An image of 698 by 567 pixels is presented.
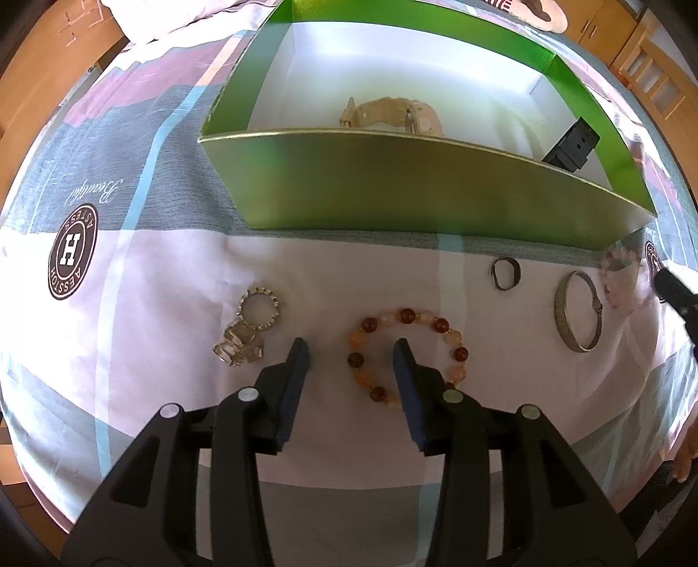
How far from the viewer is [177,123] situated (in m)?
0.159

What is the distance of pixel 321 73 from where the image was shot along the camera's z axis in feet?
0.592

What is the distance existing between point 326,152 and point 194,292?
0.329ft

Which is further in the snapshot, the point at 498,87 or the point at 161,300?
the point at 498,87

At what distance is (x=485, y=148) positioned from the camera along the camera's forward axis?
7.5cm

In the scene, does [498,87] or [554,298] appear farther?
[498,87]

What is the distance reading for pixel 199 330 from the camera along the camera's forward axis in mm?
122

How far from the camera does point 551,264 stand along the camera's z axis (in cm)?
14.7

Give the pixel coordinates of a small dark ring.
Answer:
(506,273)

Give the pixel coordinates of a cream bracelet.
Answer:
(393, 114)

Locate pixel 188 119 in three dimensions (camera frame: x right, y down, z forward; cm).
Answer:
(-13.0, -12.8, 16.1)

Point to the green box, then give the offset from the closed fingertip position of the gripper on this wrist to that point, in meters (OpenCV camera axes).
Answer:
[393, 188], offset (0.018, -0.071, -0.028)

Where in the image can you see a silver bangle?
(578,316)

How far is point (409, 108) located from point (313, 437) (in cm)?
18.0

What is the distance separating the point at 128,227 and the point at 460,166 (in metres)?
0.196

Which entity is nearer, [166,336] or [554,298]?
[166,336]

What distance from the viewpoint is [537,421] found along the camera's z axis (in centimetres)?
5.8

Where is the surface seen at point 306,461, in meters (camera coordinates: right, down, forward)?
(-0.021, 0.090, 0.108)

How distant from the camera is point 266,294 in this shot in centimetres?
13.0

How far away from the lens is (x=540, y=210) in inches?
4.32
